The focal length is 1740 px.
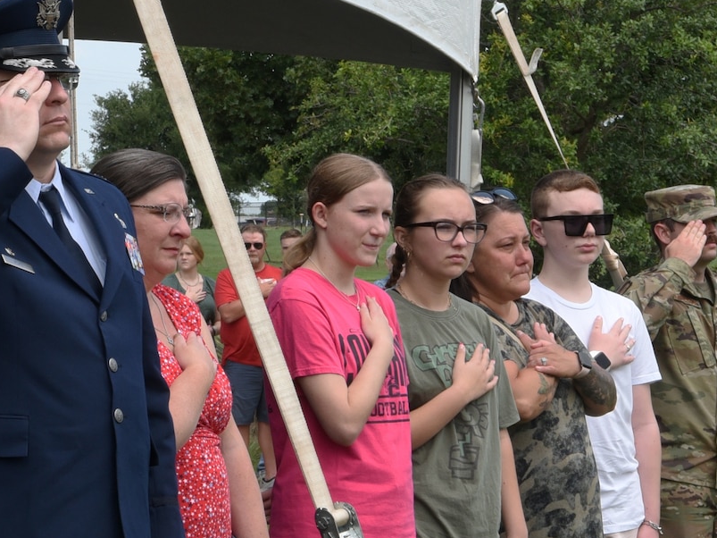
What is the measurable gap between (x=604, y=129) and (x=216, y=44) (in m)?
13.9

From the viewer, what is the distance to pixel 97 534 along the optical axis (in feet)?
11.1

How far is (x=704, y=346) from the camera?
658 cm

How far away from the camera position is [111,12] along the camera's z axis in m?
6.62

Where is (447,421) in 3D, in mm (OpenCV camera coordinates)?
(240, 413, 4761)

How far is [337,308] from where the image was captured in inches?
178

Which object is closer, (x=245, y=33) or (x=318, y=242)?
(x=318, y=242)

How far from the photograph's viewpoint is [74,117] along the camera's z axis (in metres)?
3.80

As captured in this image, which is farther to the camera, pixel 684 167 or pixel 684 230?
pixel 684 167

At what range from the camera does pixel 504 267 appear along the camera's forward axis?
529cm

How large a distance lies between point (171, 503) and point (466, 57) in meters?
2.68

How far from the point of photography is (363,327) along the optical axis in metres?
4.57

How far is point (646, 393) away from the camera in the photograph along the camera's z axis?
5967 millimetres

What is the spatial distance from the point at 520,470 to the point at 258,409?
3.26 feet

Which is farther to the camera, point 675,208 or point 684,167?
point 684,167

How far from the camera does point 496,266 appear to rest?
209 inches

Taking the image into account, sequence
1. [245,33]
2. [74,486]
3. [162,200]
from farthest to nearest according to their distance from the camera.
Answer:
[245,33] → [162,200] → [74,486]

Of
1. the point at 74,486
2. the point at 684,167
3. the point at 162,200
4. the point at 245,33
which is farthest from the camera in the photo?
the point at 684,167

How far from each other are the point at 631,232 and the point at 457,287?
1638 centimetres

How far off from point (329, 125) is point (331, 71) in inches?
45.0

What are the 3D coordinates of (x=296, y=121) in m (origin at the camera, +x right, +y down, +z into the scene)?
(-0.93, -2.23, 26.35)

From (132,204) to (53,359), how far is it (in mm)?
803

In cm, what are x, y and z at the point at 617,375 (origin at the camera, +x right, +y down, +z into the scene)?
(85, 35, 583)
